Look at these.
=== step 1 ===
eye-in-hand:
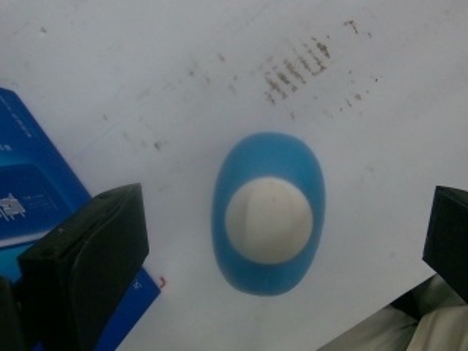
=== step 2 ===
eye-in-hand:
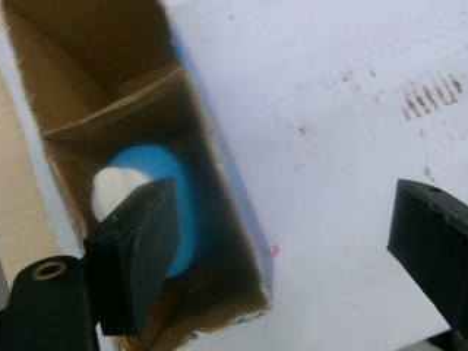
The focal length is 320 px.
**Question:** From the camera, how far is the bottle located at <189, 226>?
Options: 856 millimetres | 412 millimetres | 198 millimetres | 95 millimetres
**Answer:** 198 millimetres

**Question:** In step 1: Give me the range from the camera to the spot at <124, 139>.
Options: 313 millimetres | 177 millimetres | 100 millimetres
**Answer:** 313 millimetres

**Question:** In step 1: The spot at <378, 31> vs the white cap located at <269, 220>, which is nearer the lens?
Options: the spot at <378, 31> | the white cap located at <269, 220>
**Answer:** the white cap located at <269, 220>

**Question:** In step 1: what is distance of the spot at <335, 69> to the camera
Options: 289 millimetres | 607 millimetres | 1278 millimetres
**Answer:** 289 millimetres

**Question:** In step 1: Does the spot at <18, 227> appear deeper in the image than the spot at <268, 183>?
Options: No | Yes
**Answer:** Yes

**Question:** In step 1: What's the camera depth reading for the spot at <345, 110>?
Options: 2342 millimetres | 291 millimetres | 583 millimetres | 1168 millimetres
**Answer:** 291 millimetres

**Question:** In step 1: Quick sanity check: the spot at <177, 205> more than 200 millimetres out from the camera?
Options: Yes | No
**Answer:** Yes

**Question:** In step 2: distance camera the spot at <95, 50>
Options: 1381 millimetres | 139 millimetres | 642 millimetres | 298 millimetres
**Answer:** 298 millimetres

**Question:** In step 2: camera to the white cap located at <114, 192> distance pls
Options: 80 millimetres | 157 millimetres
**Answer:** 157 millimetres

